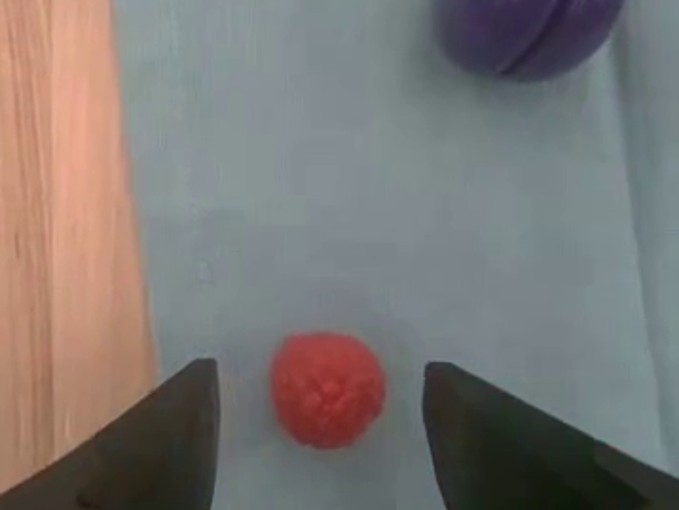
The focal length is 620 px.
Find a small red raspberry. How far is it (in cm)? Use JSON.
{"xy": [325, 387], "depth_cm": 10.7}
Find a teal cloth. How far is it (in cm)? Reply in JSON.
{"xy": [427, 237], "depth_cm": 13.0}
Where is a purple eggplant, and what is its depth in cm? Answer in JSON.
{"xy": [530, 10], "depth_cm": 10.7}
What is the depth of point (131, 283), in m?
0.132
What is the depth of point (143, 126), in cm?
13.4
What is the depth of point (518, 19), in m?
0.108
